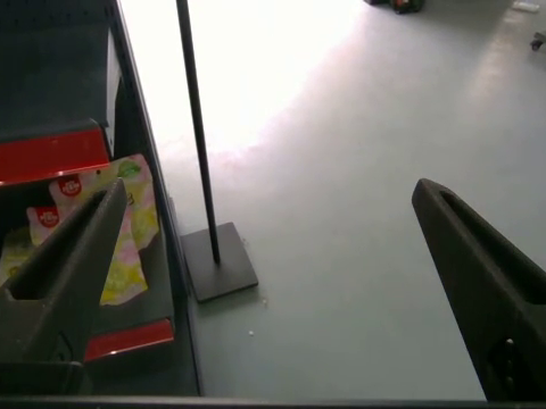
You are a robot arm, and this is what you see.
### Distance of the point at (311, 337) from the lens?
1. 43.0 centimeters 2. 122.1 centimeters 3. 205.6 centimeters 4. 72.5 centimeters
2. 122.1 centimeters

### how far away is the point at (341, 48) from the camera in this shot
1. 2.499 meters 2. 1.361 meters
1. 2.499 meters

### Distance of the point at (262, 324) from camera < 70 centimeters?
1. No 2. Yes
1. No

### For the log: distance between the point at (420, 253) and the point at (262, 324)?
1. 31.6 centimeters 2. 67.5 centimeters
2. 67.5 centimeters

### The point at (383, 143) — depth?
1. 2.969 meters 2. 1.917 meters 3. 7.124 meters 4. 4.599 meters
2. 1.917 meters

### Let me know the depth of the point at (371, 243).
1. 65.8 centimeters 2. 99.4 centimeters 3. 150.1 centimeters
3. 150.1 centimeters

